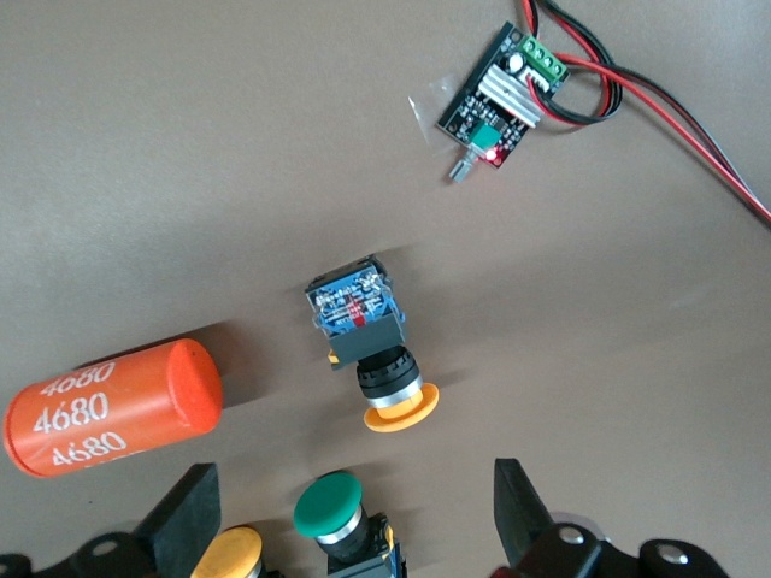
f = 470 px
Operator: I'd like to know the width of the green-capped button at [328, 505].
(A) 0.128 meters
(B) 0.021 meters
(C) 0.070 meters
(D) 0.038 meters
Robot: D
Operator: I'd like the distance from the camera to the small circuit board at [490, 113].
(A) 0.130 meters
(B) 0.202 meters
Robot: B
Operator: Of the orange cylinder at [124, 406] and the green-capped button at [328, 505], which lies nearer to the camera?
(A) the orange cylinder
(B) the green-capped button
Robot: A
